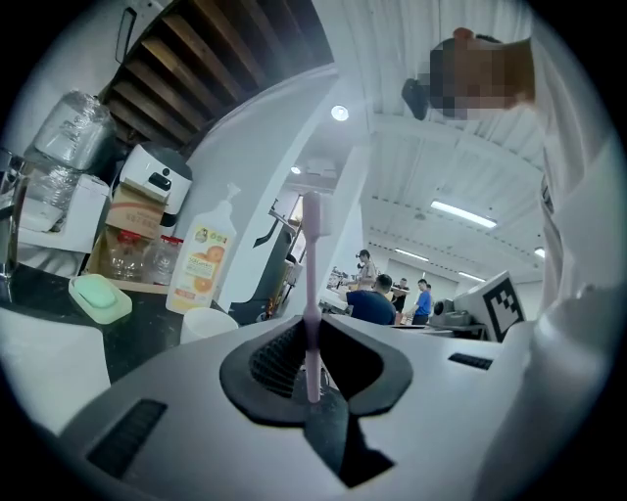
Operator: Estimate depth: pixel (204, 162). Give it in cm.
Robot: 113.7 centimetres
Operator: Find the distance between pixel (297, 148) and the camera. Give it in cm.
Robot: 78.7 centimetres
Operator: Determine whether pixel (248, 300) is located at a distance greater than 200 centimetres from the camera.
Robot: No
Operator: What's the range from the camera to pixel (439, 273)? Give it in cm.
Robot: 321.6 centimetres
